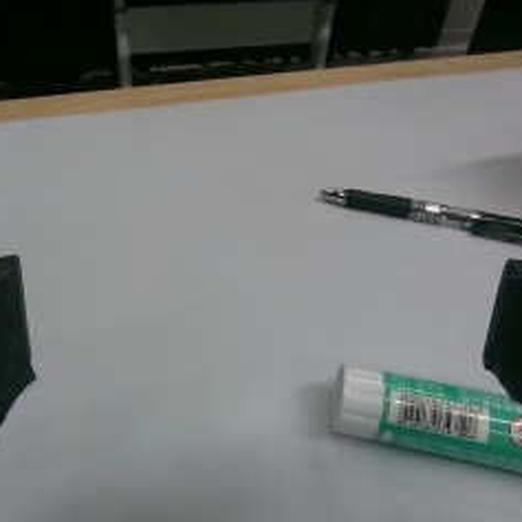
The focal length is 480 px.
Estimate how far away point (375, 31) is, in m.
2.364
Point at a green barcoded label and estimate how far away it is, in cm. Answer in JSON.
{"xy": [450, 419], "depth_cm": 16.2}
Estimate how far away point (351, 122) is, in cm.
39.5
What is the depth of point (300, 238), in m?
0.273
